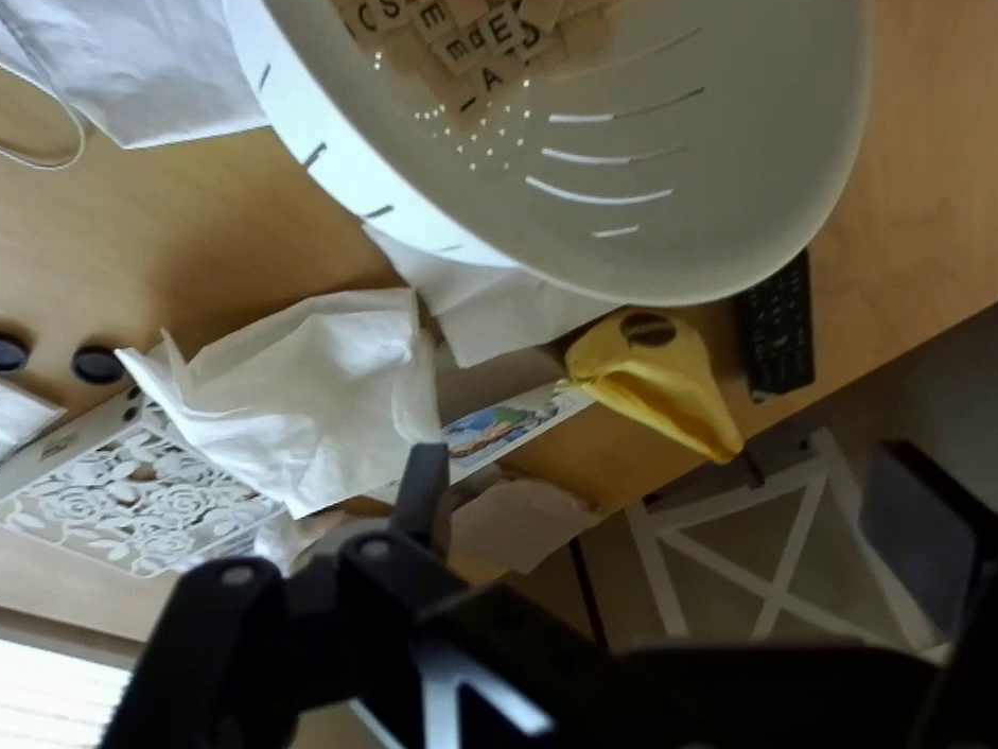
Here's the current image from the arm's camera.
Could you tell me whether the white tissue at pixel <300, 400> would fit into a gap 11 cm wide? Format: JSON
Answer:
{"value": false}
